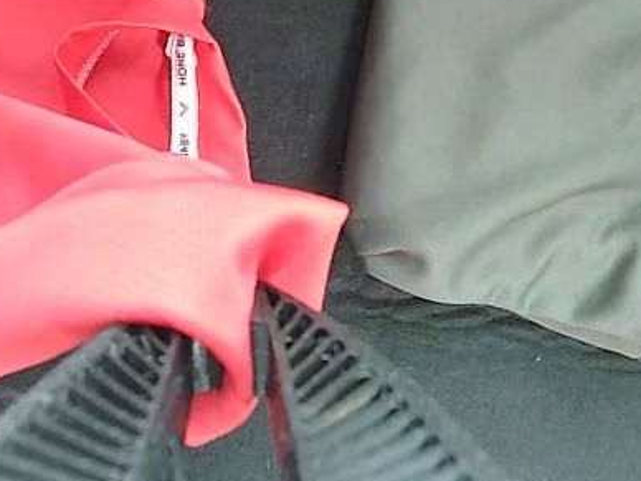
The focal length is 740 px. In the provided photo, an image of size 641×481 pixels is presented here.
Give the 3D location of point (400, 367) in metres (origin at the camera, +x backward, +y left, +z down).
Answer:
(-0.304, -0.032, 0.051)

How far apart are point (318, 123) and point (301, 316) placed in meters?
0.18

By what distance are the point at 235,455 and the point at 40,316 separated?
188 mm

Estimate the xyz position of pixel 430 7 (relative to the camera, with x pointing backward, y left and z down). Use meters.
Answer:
(-0.277, -0.041, -0.088)

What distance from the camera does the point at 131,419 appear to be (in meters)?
0.10

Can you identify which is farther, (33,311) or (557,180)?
(557,180)

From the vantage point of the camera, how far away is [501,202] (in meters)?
0.27

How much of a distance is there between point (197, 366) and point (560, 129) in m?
0.21

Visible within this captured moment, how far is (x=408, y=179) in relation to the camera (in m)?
0.27

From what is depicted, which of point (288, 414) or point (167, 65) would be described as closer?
point (288, 414)

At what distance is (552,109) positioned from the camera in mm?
285

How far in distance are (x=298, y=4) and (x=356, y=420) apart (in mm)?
222

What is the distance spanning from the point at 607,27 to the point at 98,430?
0.26 meters

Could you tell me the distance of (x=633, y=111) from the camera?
0.29 m

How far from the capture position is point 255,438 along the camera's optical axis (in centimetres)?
29.6

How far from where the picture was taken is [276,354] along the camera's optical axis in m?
0.11

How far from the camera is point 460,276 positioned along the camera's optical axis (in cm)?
26.9

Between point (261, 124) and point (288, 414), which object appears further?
point (261, 124)

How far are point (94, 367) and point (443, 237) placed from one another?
0.585 ft

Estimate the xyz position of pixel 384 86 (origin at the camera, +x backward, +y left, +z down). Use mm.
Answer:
(-275, -24, -57)

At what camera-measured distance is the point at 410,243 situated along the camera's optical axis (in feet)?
0.86
